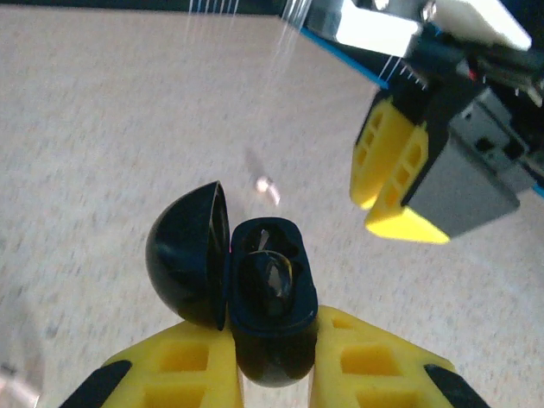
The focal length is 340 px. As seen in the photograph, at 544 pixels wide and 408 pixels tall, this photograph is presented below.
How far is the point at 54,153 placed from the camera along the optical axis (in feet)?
0.92

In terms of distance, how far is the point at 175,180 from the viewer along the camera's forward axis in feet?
0.99

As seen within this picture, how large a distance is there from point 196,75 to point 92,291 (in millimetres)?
329

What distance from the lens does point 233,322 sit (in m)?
0.07

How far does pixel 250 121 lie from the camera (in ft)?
1.36

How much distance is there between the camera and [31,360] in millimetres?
177

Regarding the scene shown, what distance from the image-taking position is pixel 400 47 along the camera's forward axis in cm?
13.7

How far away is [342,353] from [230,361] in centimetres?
2.2

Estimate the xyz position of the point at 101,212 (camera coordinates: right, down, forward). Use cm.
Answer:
(-13.0, 0.7, 25.5)

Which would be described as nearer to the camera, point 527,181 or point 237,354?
point 237,354

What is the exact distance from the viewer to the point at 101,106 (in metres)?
0.34

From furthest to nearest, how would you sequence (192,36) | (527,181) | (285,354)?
(192,36)
(527,181)
(285,354)

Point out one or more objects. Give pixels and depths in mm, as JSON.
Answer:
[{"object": "black charging case", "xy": [265, 300], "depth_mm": 70}]

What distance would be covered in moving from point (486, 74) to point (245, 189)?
8.74 inches

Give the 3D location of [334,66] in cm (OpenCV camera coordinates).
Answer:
(12.2, -26.8, 65.3)

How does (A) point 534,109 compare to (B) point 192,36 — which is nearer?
(A) point 534,109

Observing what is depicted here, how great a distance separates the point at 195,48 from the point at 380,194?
0.44 metres

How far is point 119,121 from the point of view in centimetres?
33.4
